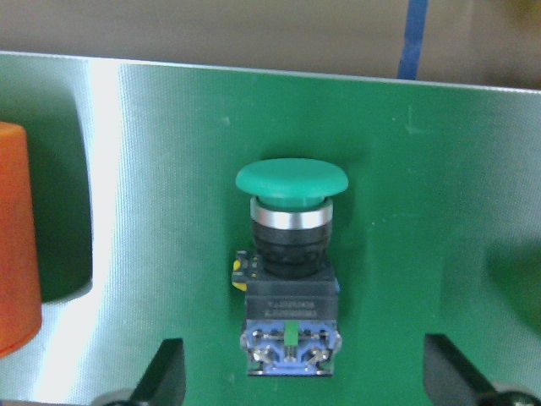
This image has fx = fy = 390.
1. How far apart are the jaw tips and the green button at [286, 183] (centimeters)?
The straight-line distance between the gripper tips and the green button at [286, 183] is 7.1 centimeters.
